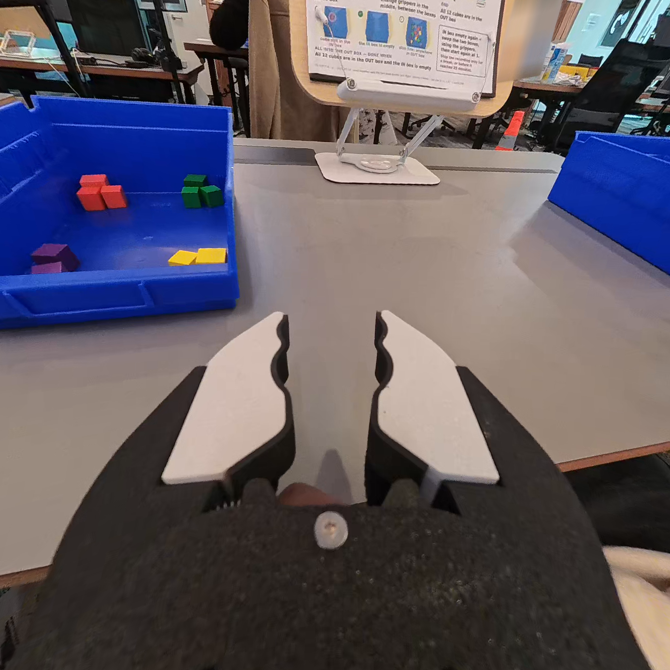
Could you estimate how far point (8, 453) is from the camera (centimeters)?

About 15.8 centimeters.

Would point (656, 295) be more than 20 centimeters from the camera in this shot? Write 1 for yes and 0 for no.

1

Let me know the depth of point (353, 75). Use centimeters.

About 38.7 centimeters.

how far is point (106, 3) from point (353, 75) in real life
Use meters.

About 3.011 meters.

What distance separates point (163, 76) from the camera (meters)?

About 1.668 meters.

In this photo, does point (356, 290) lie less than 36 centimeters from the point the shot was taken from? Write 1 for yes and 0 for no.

1

